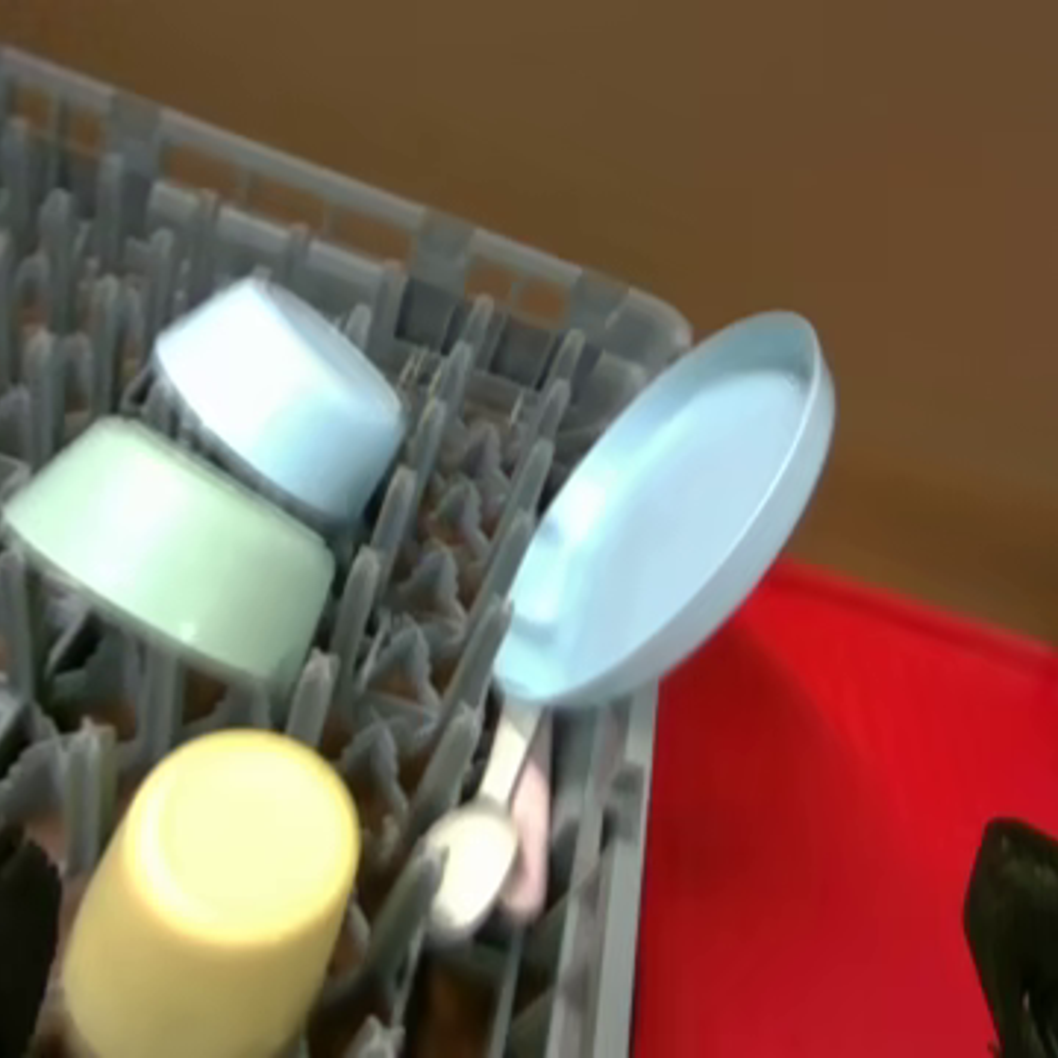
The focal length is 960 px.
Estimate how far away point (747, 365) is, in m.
0.404
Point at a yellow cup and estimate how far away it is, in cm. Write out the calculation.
Location: (207, 924)
Edge pixels: (102, 866), (333, 943)
Apparent span = sqrt((333 - 102)^2 + (943 - 866)^2) = 243 px
Real span: about 5.8 cm
Distance = focal length * real span / apparent span = 960 * 5.8 / 243 = 22.9 cm
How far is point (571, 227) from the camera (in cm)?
65.3
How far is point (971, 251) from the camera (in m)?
0.618
